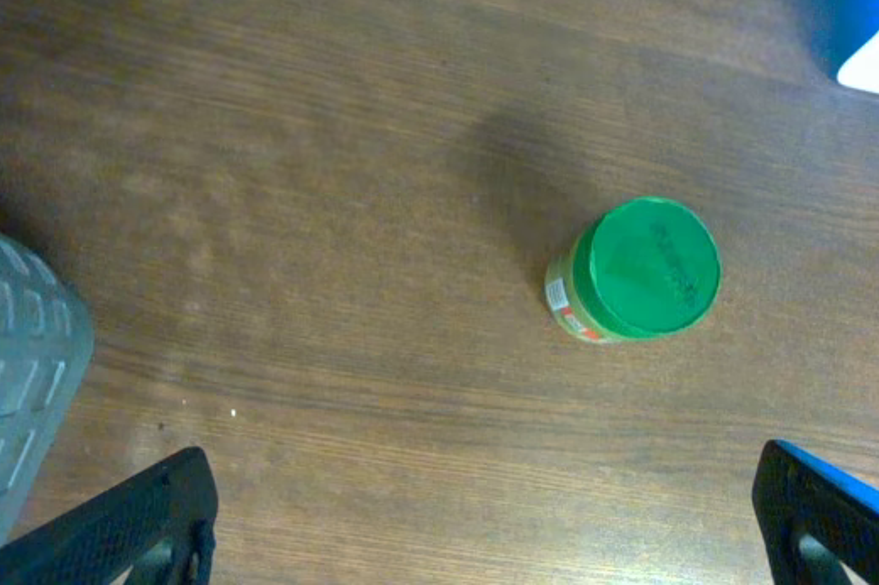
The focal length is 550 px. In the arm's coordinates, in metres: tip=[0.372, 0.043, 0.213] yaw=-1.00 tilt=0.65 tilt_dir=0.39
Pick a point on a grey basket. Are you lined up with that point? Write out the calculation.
Grey basket: pixel (19, 325)
Spot straight below the gripper: (430, 411)
Gap right in the picture: about -0.164 m
Gap up in the picture: about 0.035 m
Picture right, in the arm's axes = (cos(yaw), sin(yaw)) = (cos(-1.00), sin(-1.00)) = (0.540, -0.841)
Picture up, in the arm's axes = (-sin(yaw), cos(yaw)) = (0.841, 0.540)
Move = gap right * picture right + gap up * picture up = -0.164 * (0.540, -0.841) + 0.035 * (0.841, 0.540) = (-0.059, 0.157) m
New position = tip + move = (0.372, 0.043) + (-0.059, 0.157) = (0.313, 0.200) m
Distance to move = sqrt((-0.059)^2 + 0.157^2) = 0.168 m
Lined up (within 0.02 m)? 0.168 >= 0.02, so no
